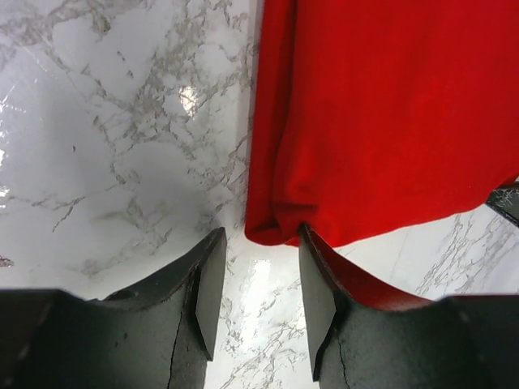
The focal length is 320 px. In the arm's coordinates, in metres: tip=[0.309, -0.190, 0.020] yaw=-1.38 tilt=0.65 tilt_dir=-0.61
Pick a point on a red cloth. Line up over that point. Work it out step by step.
Red cloth: pixel (386, 130)
Where the gripper would land: (254, 229)
Gap right in the picture: about 0.070 m
Gap up in the picture: about 0.042 m
Picture right, in the arm's axes = (cos(yaw), sin(yaw)) = (cos(-1.38), sin(-1.38)) = (0.190, -0.982)
Picture up, in the arm's axes = (-sin(yaw), cos(yaw)) = (0.982, 0.190)
Move = gap right * picture right + gap up * picture up = 0.070 * (0.190, -0.982) + 0.042 * (0.982, 0.190) = (0.055, -0.061) m
Goal = tip + move = (0.309, -0.190) + (0.055, -0.061) = (0.364, -0.251) m
Length of the move = sqrt(0.055^2 + (-0.061)^2) = 0.082 m
Already lined up (within 0.02 m)? 0.082 >= 0.02, so no
